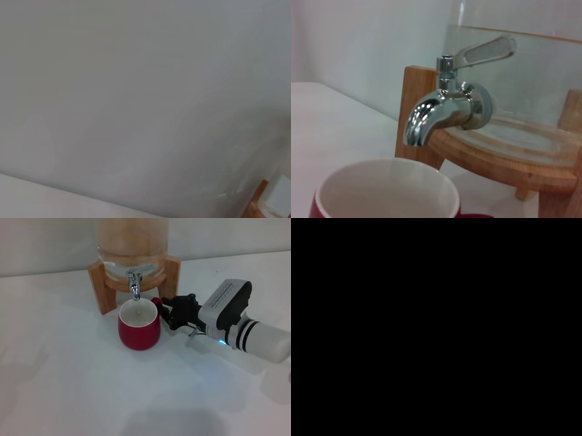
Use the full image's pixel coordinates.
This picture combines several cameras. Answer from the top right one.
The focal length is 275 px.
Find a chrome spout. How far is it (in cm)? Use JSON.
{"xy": [443, 109], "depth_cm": 16.7}
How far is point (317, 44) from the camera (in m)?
0.705
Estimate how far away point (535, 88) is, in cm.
18.1
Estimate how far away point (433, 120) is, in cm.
16.3
